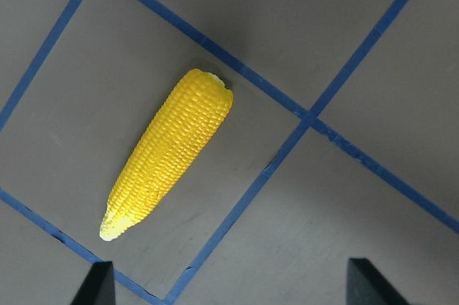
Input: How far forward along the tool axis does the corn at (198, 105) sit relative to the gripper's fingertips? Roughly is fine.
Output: 6in.
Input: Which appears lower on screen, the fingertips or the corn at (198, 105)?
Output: The fingertips.
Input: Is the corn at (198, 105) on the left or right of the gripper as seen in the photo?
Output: Left.
